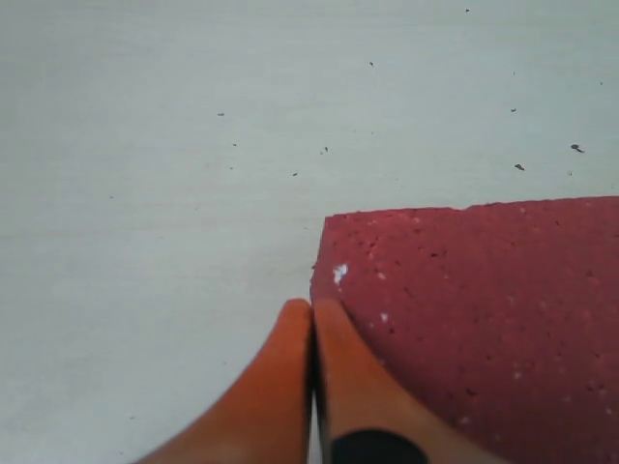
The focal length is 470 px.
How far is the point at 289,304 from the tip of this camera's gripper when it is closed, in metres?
0.014

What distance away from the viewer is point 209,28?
258mm

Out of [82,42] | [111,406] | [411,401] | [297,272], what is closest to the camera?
[411,401]

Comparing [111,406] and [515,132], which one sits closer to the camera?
[111,406]

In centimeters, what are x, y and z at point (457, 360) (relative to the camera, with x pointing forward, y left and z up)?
(10.3, -3.2, -3.2)

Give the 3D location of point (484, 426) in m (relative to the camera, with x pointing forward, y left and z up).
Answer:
(0.100, -0.037, -0.045)

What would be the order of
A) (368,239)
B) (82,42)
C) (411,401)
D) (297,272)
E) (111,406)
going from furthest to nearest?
(82,42)
(297,272)
(111,406)
(368,239)
(411,401)

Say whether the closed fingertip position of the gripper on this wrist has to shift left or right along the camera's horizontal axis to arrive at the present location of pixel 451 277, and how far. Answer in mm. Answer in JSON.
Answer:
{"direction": "right", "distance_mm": 31}

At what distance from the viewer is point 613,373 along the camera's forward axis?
0.334ft

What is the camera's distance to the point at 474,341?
0.341 ft

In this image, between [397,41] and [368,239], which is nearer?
[368,239]

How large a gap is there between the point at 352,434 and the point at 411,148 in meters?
0.177

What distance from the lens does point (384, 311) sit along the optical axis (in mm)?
107

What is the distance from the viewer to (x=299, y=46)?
0.259 meters

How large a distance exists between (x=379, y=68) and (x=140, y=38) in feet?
0.411

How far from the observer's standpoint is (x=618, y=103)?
26.5 cm

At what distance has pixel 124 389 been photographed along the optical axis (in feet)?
0.490

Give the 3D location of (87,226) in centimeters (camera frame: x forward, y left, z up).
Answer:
(18.0, 8.3, -0.6)

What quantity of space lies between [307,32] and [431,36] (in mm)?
74

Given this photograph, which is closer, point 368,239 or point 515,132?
point 368,239

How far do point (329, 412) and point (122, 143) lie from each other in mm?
168

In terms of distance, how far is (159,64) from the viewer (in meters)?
0.236

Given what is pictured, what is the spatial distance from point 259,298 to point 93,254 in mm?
62

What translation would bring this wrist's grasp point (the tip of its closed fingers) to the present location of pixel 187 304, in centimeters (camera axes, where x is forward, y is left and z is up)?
(4.8, 4.4, -0.1)

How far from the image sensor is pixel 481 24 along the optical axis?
293 mm

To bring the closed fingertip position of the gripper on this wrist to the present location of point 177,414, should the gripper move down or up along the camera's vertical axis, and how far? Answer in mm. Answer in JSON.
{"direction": "down", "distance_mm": 31}
